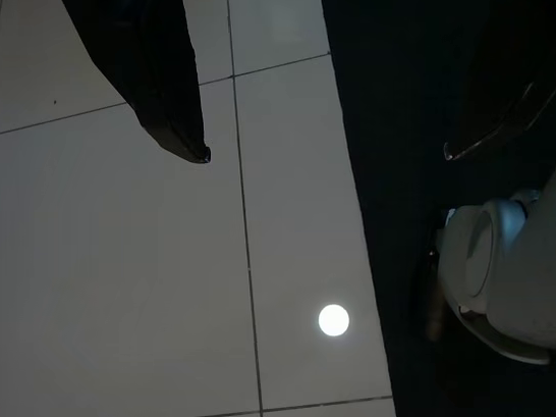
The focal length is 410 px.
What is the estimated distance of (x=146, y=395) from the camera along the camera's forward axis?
1.290ft

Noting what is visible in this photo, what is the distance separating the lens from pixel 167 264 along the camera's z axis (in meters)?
0.431

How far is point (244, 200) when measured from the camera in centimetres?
42.8

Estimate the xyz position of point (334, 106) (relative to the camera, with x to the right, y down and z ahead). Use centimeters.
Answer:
(6.1, -11.1, 43.0)

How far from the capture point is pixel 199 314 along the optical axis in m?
0.404

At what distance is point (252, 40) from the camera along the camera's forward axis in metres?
0.492

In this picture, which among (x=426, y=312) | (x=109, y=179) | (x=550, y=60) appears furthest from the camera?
(x=109, y=179)

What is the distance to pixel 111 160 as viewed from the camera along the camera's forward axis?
49.8cm

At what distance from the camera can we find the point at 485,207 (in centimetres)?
21.1

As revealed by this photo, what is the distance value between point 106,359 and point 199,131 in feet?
1.280

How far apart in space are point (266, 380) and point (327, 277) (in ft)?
0.352

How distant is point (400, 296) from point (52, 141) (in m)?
0.476

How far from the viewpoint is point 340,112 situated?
426mm

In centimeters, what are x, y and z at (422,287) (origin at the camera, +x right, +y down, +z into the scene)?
(12.6, 6.8, 34.8)

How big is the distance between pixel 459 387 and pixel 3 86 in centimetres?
69.8

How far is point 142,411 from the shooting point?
1.275ft

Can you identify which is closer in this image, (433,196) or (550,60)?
(550,60)

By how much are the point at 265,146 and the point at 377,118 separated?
0.123 m

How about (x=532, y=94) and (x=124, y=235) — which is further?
(x=124, y=235)

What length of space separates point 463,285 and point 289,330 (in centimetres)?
18.8

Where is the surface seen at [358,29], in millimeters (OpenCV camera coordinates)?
(93, -206, 452)

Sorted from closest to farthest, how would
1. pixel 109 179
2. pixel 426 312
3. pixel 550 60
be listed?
1. pixel 550 60
2. pixel 426 312
3. pixel 109 179

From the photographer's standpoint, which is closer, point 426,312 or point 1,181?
point 426,312
